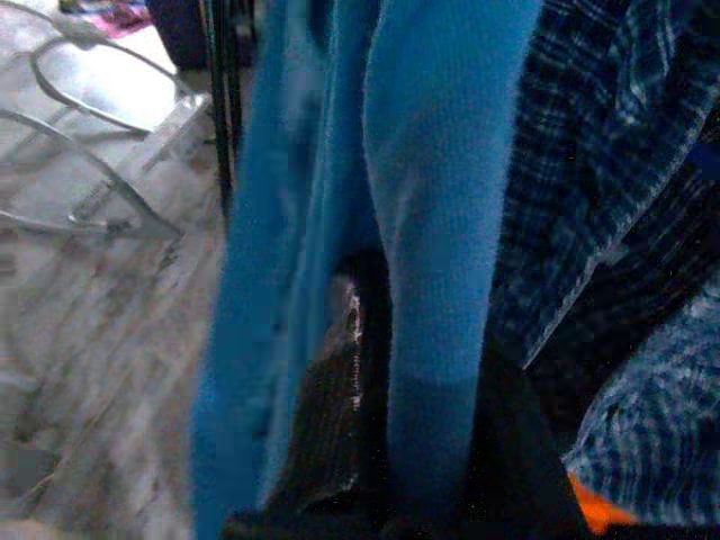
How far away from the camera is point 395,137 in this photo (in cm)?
6.3

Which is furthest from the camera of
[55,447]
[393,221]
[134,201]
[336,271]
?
[134,201]

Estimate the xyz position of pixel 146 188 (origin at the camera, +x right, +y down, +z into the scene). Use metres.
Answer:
(-0.537, -0.193, 1.140)

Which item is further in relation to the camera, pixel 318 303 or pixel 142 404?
pixel 142 404

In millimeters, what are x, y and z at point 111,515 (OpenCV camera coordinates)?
(-373, 376, 680)

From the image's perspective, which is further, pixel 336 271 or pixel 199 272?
pixel 199 272

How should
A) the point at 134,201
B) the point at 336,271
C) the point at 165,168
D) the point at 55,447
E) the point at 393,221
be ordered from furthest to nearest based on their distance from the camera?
the point at 165,168, the point at 134,201, the point at 55,447, the point at 336,271, the point at 393,221

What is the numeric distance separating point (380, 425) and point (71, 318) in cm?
101.2

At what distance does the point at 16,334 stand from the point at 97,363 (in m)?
0.174

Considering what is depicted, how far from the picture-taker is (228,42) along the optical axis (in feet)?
1.981

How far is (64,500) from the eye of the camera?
2.258 ft

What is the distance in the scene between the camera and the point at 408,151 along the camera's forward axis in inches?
2.40

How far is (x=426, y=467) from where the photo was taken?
0.187ft

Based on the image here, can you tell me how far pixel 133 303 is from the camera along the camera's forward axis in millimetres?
926

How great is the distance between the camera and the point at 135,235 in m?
1.029

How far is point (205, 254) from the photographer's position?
102.5 cm

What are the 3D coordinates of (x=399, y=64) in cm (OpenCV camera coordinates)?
(0.5, -2.7, 6.2)

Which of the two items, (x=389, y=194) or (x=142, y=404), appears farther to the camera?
(x=142, y=404)

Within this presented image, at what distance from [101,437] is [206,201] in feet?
1.924

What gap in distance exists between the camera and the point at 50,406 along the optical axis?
0.777 metres

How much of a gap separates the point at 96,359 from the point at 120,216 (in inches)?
14.72

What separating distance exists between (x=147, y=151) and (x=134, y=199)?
0.118 m
